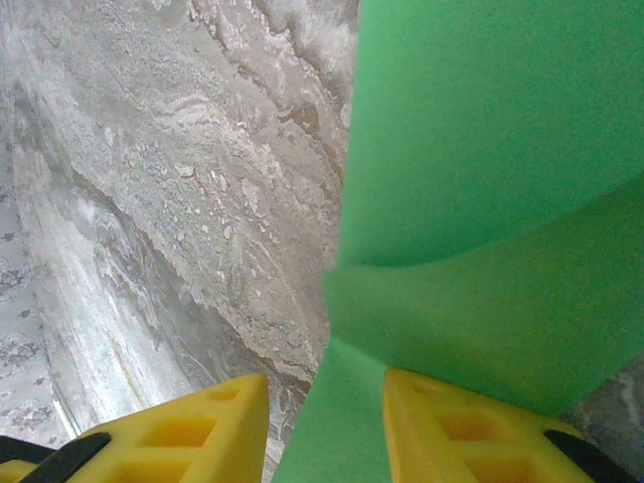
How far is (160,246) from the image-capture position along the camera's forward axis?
18.2cm

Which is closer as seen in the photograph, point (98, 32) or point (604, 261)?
point (604, 261)

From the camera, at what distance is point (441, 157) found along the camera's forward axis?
0.070 metres

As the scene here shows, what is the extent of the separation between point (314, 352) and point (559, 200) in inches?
3.09

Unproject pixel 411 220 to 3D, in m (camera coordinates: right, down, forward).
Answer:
(0.017, -0.004, 0.077)

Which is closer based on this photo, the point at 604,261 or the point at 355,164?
the point at 604,261

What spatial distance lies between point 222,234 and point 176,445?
7.9 centimetres

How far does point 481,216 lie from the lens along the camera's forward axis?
0.220 ft

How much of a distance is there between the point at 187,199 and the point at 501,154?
0.399 ft

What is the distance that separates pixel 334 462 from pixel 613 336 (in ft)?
0.254

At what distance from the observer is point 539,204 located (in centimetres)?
6.0

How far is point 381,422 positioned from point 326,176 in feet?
0.206

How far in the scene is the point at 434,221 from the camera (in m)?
0.074

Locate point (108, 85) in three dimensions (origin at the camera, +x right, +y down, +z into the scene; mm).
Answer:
(-105, -76, 189)

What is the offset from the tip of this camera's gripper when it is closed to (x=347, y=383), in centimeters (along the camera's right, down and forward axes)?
(0.5, 0.1, 0.7)

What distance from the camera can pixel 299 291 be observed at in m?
0.114

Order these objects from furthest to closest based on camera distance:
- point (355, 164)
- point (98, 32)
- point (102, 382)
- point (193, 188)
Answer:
point (102, 382) → point (98, 32) → point (193, 188) → point (355, 164)

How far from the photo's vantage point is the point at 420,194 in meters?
0.075

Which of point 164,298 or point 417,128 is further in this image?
point 164,298

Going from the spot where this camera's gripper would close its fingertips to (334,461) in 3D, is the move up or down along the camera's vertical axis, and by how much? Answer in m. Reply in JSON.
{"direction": "down", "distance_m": 0.024}

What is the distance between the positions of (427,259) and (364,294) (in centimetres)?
1.7

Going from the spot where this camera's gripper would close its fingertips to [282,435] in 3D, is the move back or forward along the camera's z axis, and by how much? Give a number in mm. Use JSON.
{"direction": "forward", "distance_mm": 44}

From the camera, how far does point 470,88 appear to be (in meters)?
0.064

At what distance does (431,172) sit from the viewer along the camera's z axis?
7.2cm

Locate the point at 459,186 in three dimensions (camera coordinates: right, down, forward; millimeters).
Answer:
(24, -10, 69)

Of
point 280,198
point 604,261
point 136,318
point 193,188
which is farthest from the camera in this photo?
point 136,318

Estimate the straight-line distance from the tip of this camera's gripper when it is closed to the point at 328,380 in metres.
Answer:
0.012
